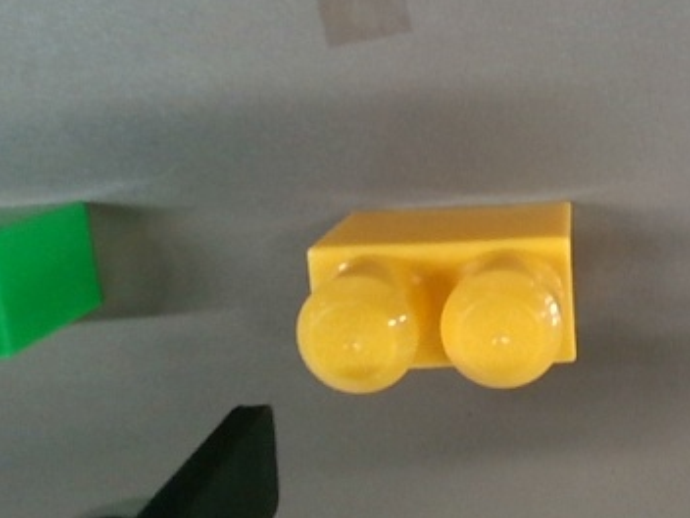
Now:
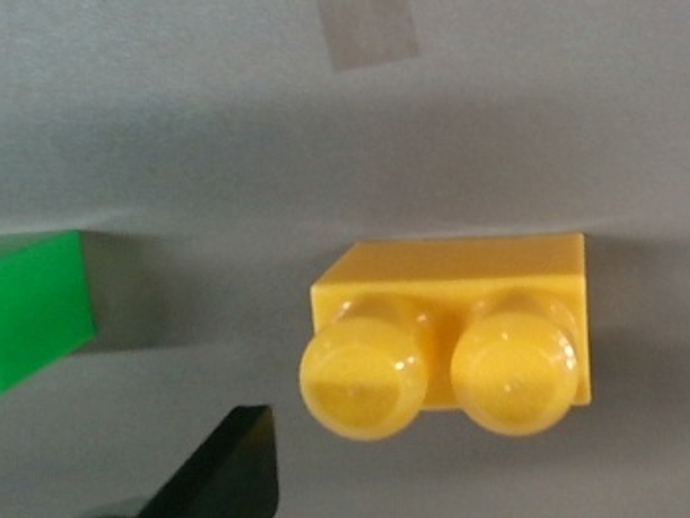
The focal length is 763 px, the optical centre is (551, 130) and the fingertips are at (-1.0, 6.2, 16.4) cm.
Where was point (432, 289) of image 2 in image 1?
[423, 252]
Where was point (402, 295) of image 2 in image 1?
[396, 257]
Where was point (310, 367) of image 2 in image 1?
[306, 324]
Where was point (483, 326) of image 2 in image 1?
[471, 285]
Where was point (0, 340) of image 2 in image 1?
[12, 304]
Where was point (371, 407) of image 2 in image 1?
[364, 360]
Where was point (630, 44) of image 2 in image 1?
[614, 18]
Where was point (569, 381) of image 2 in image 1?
[554, 337]
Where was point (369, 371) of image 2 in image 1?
[362, 327]
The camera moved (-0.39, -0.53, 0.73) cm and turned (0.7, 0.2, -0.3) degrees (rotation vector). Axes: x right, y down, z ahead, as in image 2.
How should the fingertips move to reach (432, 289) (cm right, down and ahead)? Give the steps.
Same point in image 1: (423, 252)
Lens distortion: small
Without the rotation = (423, 252) rotated by (-0.7, -0.2, 0.3) degrees = (419, 261)
Parallax in y = 261 - 289 = -28 px
Pixels from centre = 261 - 130 = 131 px
Depth = (focal length * move down - pixels from centre * move ahead) / parallax = (763 * (-0.53) - 131 * 0.73) / (-28) = (-404.39 - 95.63) / (-28) = -500.02 / (-28) = 17.9 cm
Right of the camera = (x - centre x) * depth / focal length = (432 - 551) * 17.9 / 763 = -2.8 cm
Down from the camera = (y - centre y) * depth / focal length = (289 - 130) * 17.9 / 763 = 3.7 cm
Offset = (right, down, depth) - fingertips = (-2.8, 3.7, 17.9) - (-1.0, 6.2, 16.4) = (-1.8, -2.5, 1.5) cm
If I closed now, would that point be between the fingertips? no
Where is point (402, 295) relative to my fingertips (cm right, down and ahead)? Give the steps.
Same point in image 1: (396, 257)
Lens distortion: small
Without the rotation = (396, 257) rotated by (-0.7, -0.2, 0.3) degrees = (392, 266)
Parallax in y = 266 - 295 = -29 px
Pixels from centre = 266 - 130 = 136 px
Depth = (focal length * move down - pixels from centre * move ahead) / parallax = (763 * (-0.53) - 136 * 0.73) / (-29) = (-404.39 - 99.28) / (-29) = -503.67 / (-29) = 17.4 cm
Right of the camera = (x - centre x) * depth / focal length = (402 - 551) * 17.4 / 763 = -3.4 cm
Down from the camera = (y - centre y) * depth / focal length = (295 - 130) * 17.4 / 763 = 3.8 cm
Offset = (right, down, depth) - fingertips = (-3.4, 3.8, 17.4) - (-1.0, 6.2, 16.4) = (-2.4, -2.4, 1.0) cm
If I closed now, would that point be between the fingertips? no
